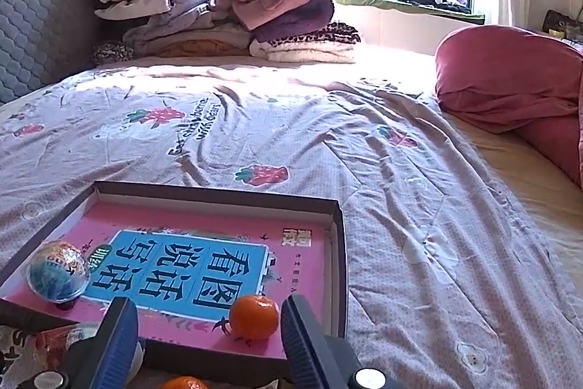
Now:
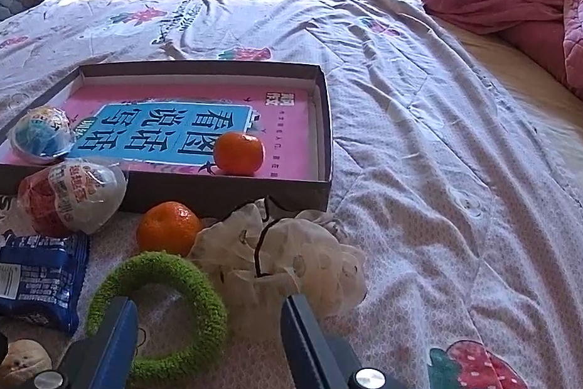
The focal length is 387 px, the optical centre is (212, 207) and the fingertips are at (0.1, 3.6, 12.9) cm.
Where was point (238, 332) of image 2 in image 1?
out of view
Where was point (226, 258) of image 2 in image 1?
out of view
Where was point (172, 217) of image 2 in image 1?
out of view
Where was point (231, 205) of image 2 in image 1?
out of view
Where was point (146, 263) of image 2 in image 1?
out of view
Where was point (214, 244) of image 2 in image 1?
out of view
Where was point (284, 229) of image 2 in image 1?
out of view
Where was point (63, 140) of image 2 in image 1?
[78, 282]
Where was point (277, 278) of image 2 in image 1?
out of view
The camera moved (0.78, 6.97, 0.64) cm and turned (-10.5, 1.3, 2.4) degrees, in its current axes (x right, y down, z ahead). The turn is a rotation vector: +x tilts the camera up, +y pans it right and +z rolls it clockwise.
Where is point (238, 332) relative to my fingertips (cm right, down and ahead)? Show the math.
Match in image 1: out of view, so can't triangulate
Depth ~ 18.8 cm
Right of the camera ~ 1.3 cm
Down from the camera ~ 6.3 cm
Offset = (right, down, depth) - fingertips = (1.3, 6.3, 18.8) - (0.1, 3.6, 12.9) = (1.2, 2.7, 5.9) cm
If I closed now, would that point be between the fingertips? no
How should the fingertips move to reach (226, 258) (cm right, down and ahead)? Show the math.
Match in image 1: out of view, so can't triangulate
Depth ~ 20.2 cm
Right of the camera = (x - centre x) * depth / focal length = (226 - 212) * 20.2 / 387 = 0.7 cm
Down from the camera = (y - centre y) * depth / focal length = (258 - 207) * 20.2 / 387 = 2.7 cm
Offset = (right, down, depth) - fingertips = (0.7, 2.7, 20.2) - (0.1, 3.6, 12.9) = (0.6, -0.9, 7.3) cm
If I closed now, would that point be between the fingertips? no
